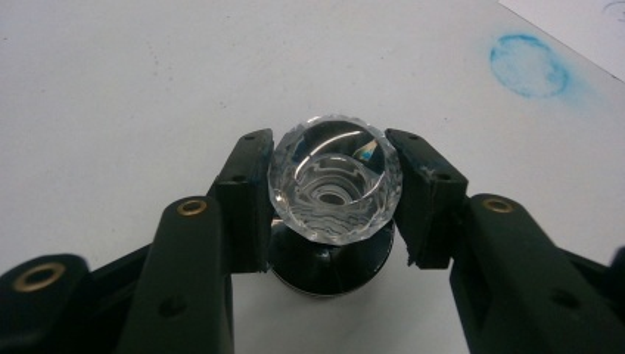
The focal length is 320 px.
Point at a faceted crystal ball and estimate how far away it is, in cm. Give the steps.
Position in the image: (335, 170)
Edge pixels: (269, 179), (401, 179)
Size in the image = 401 - 269 = 132 px
Actual size ≈ 3.7 cm
Depth = focal length × actual size / size in the image = 320 × 3.7 / 132 = 9.0 cm
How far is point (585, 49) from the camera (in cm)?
19.6
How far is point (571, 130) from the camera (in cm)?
17.1
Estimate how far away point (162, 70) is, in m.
0.180
